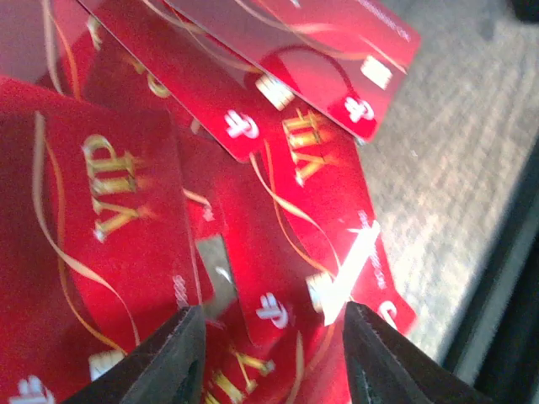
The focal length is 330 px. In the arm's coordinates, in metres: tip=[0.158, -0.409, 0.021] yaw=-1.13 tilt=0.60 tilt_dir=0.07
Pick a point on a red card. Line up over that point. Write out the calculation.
Red card: pixel (343, 54)
Going straight down, the gripper lands at: (266, 317)
Offset right in the picture ≈ 0.028 m
Offset up in the picture ≈ 0.092 m
Picture right, in the arm's axes = (cos(yaw), sin(yaw)) = (cos(-1.13), sin(-1.13)) = (0.427, -0.904)
Picture up, in the arm's axes = (-sin(yaw), cos(yaw)) = (0.904, 0.427)
Move = offset right · picture right + offset up · picture up = 0.028 · (0.427, -0.904) + 0.092 · (0.904, 0.427) = (0.095, 0.014) m
Goal = tip + move = (0.158, -0.409) + (0.095, 0.014) = (0.253, -0.395) m
Distance to move = √(0.095² + 0.014²) = 0.096 m
Lined up before the move (within 0.02 m)? 0.096 ≥ 0.02, so no
